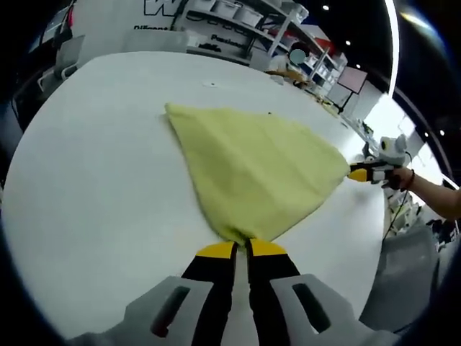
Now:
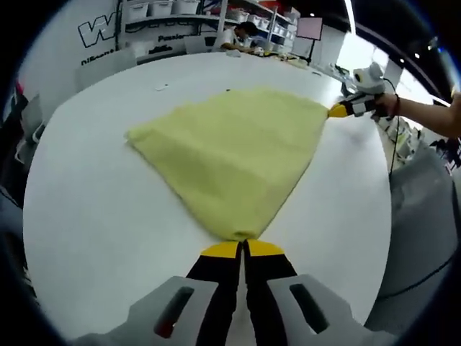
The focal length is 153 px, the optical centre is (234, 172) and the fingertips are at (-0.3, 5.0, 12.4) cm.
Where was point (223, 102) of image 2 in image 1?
[263, 122]
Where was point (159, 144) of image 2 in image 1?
[196, 131]
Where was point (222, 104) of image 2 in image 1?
[262, 124]
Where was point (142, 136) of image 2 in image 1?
[182, 115]
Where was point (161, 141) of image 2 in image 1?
[199, 130]
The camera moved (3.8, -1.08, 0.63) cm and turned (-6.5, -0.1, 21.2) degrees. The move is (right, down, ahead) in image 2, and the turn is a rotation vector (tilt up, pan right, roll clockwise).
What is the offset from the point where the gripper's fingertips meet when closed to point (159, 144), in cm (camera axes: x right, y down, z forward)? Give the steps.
In image 1: (196, 131)
Lens distortion: too large to triangulate
Estimated depth ≈ 17.7 cm
Right of the camera ≈ -9.5 cm
Down from the camera ≈ -3.6 cm
From the fingertips = (right, down, depth) − fingertips = (-9.5, -3.6, 17.7) − (-0.3, 5.0, 12.4) = (-9.2, -8.6, 5.3) cm
If I closed now, would that point be between the fingertips? no
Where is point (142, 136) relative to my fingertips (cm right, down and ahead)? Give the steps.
In image 1: (182, 115)
Lens distortion: too large to triangulate
Estimated depth ≈ 18.3 cm
Right of the camera ≈ -12.8 cm
Down from the camera ≈ -5.0 cm
From the fingertips = (right, down, depth) − fingertips = (-12.8, -5.0, 18.3) − (-0.3, 5.0, 12.4) = (-12.5, -10.0, 5.9) cm
If I closed now, would that point be between the fingertips? no
